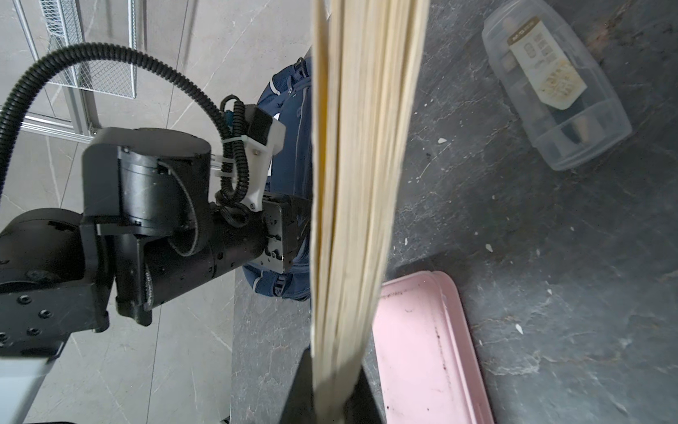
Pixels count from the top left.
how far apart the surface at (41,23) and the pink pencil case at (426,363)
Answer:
75.8 cm
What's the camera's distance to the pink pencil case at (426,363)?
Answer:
22.7 cm
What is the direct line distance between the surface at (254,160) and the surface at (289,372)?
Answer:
36.7 cm
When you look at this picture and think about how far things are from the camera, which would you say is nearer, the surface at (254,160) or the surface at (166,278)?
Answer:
The surface at (166,278)
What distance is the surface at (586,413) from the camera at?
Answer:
17.1 cm
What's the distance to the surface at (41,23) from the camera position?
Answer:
45.5 cm
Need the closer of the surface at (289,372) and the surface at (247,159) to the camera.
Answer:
The surface at (247,159)
